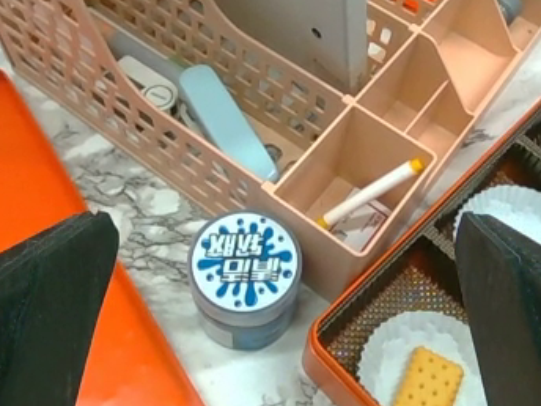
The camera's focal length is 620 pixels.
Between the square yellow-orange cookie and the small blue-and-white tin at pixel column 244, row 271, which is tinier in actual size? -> square yellow-orange cookie
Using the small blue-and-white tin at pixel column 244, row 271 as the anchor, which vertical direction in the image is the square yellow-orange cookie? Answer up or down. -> down
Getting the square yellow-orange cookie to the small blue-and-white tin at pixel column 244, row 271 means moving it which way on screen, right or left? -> left
